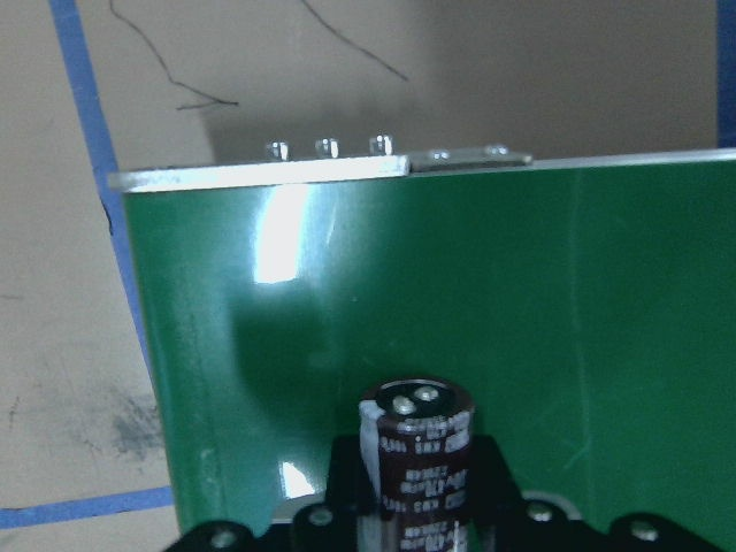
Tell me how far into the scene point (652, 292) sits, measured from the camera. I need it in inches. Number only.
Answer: 6.0
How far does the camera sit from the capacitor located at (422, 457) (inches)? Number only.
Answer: 5.2
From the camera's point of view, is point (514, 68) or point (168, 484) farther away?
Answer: point (168, 484)
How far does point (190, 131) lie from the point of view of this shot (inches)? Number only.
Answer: 8.1
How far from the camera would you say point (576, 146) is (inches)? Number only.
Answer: 8.2
